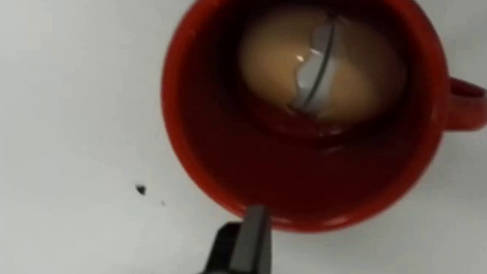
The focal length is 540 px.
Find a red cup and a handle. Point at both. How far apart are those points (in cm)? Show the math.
Red cup: pixel (331, 178), depth ≈ 21.3 cm
Handle: pixel (470, 100), depth ≈ 19.3 cm
Gap in the image plane ≈ 5.6 cm
Depth gap = 21.3 − 19.3 = 2.0 cm
Distance = √(gap in the image plane² + depth gap²) = √(5.6² + 2.0²) = 5.9 cm
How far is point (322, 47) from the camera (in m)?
0.213
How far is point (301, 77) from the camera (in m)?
0.215
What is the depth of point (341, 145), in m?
0.237
